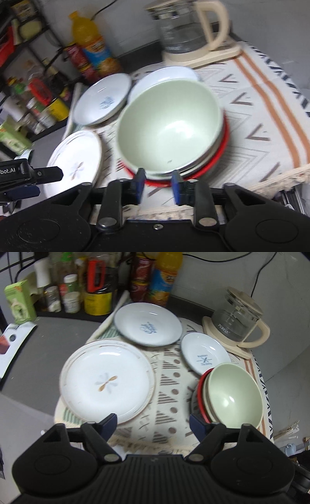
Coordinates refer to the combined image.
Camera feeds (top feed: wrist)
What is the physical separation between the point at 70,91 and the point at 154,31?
1.186 ft

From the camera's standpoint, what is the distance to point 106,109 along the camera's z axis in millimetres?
485

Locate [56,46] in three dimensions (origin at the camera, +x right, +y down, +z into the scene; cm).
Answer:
(-36.9, -30.2, 51.5)

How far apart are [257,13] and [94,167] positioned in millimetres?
763

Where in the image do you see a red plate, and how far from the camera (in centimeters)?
(219,155), 19.8 centimeters

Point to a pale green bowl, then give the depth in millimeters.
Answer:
(169, 127), 301 millimeters

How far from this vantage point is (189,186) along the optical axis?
0.313 ft

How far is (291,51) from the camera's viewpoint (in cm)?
57.8

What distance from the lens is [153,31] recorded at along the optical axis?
544mm

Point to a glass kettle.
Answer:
(185, 29)

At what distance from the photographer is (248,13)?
0.472 m

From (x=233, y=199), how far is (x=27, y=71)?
59.7cm

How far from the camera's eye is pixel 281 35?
1.718 ft

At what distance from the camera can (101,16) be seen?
0.477 m

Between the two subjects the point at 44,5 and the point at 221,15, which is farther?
the point at 44,5

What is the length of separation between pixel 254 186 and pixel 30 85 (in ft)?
2.038

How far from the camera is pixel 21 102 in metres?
0.543

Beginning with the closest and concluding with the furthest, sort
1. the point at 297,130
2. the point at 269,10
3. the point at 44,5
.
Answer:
1. the point at 297,130
2. the point at 44,5
3. the point at 269,10

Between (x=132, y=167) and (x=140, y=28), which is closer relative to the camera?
(x=132, y=167)

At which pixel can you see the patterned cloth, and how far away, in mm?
(268, 118), 276 mm

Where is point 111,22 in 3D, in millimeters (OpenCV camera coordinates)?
(-153, -360, 503)
